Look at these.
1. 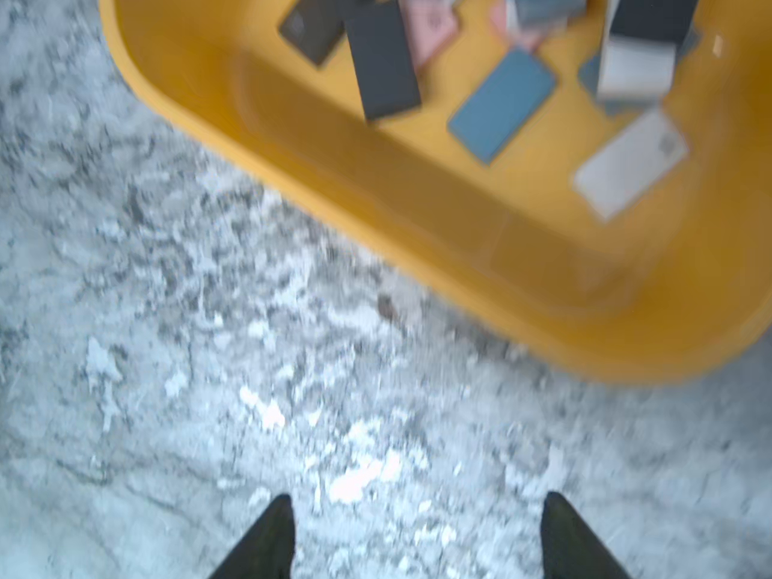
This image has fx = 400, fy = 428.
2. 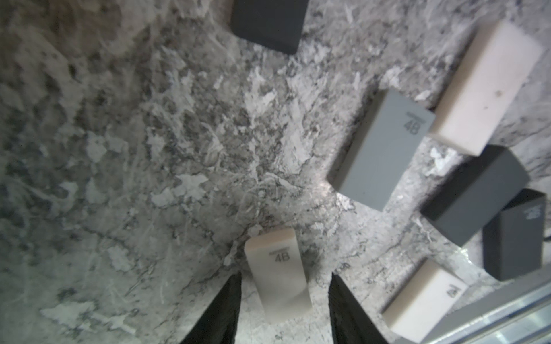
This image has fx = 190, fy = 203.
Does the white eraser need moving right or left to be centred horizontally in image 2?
left
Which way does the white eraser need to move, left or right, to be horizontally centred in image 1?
left
